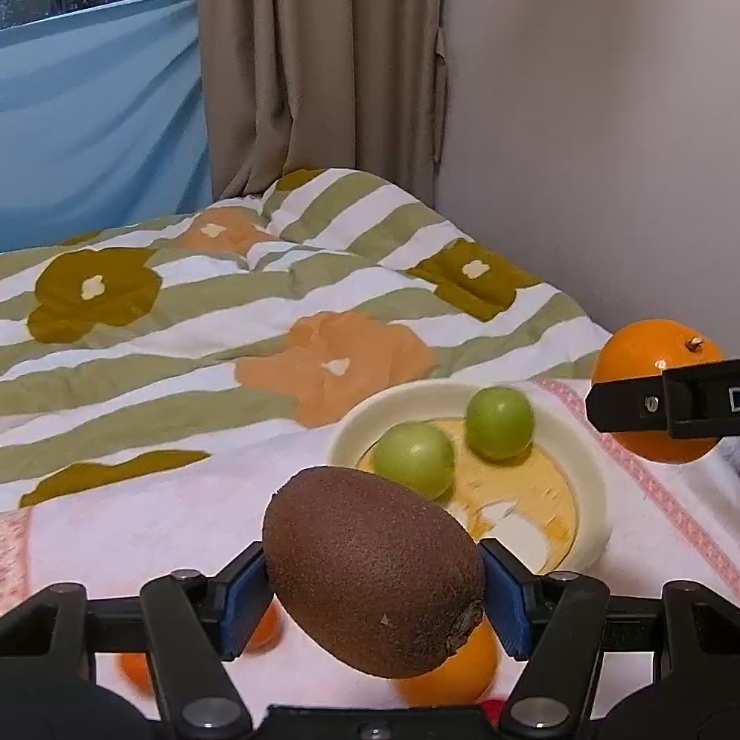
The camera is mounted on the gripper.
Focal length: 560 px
The true width of the kiwi is 0.061 m.
Measured from the camera, the closer of the green apple at (416, 455) and the kiwi is the kiwi.
The distance separating the green apple at (416, 455) and the cream ceramic plate at (540, 506) is roughly 0.100 m.
Looking through the camera, the cream ceramic plate is about 0.375 m away.
